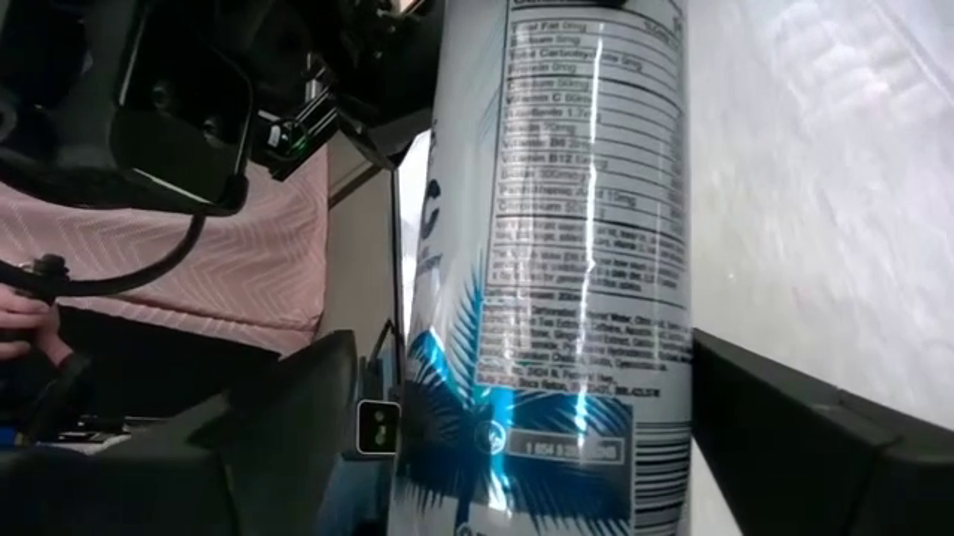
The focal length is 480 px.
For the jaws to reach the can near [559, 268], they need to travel 0.004 m right, 0.028 m up and 0.022 m back.
